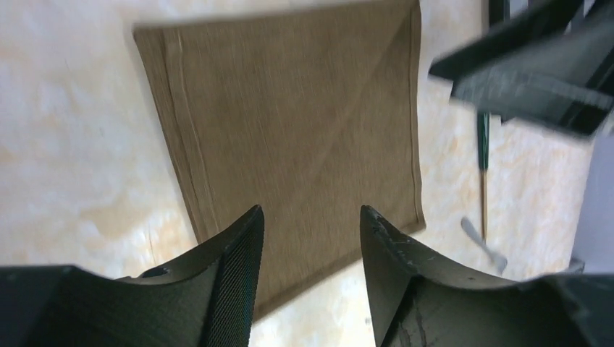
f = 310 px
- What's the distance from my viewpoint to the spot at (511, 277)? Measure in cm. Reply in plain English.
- 51.8 cm or so.
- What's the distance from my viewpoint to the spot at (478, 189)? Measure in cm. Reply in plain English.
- 42.0 cm or so.
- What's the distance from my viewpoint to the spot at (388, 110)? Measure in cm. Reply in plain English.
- 30.8 cm or so.
